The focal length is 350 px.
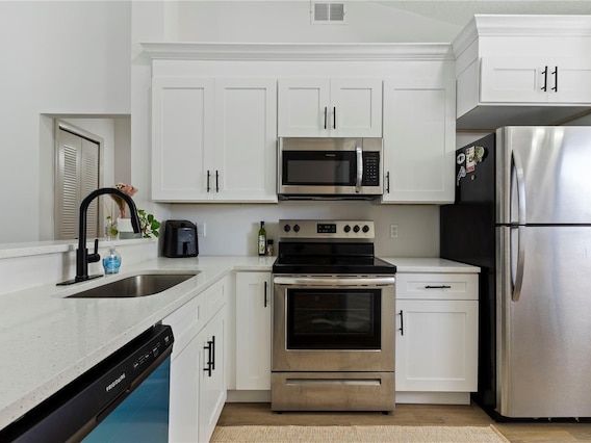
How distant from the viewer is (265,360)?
7.29 feet

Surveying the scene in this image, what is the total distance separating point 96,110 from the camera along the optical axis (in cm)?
299

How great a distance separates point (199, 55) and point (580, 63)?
246cm

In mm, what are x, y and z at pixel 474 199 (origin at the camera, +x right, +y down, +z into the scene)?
(1159, -144, 2276)

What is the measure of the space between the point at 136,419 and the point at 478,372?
206cm

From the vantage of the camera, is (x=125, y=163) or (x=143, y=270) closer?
(x=143, y=270)

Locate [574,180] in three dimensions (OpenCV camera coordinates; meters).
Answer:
(1.56, -0.23, 1.96)

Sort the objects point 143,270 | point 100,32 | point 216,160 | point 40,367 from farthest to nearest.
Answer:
point 100,32, point 216,160, point 143,270, point 40,367

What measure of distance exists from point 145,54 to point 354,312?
2284 mm

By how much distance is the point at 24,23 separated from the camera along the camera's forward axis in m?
3.05

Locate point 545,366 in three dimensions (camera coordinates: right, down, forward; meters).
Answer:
(1.41, 0.82, 1.98)

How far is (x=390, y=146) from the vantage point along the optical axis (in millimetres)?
2482

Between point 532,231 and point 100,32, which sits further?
point 100,32

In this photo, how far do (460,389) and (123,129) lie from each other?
481cm

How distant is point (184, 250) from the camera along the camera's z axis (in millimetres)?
2594

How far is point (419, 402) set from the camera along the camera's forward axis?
2.30 m

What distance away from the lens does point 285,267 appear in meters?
2.15

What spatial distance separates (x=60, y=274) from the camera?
1522 millimetres

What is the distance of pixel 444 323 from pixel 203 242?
1848mm

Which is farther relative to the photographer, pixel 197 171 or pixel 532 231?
pixel 197 171

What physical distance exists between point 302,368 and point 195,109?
1.86 meters

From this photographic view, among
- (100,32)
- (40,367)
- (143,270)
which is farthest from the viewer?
(100,32)

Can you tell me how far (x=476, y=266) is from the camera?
2.24 m
